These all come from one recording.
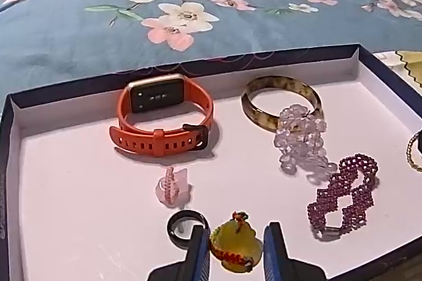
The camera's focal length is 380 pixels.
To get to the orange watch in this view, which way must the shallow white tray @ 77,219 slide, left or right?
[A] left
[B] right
B

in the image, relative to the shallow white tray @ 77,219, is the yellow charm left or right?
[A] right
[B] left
A

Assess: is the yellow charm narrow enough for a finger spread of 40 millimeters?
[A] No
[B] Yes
B

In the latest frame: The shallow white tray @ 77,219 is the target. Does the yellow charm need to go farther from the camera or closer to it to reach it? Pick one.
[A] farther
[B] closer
A

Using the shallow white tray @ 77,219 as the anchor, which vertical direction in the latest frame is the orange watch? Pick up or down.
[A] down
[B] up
B

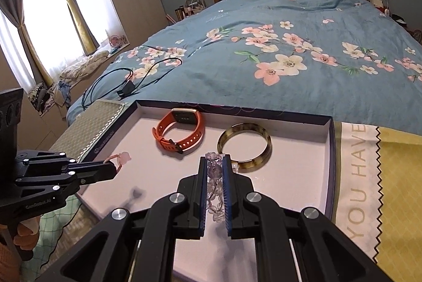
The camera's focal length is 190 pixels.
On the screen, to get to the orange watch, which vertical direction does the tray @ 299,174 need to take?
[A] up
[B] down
A

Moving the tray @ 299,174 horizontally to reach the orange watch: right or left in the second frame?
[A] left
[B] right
A

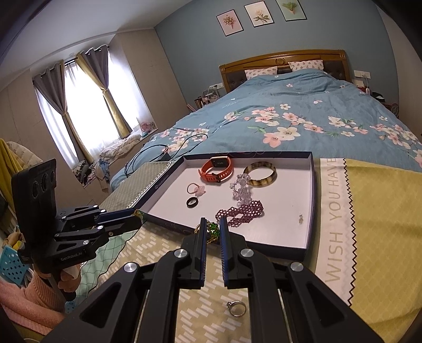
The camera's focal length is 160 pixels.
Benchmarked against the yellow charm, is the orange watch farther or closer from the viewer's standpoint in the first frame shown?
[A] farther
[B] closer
A

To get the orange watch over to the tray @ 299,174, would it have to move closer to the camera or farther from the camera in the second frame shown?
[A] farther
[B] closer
B

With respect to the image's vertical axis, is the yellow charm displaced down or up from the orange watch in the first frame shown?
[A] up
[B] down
B

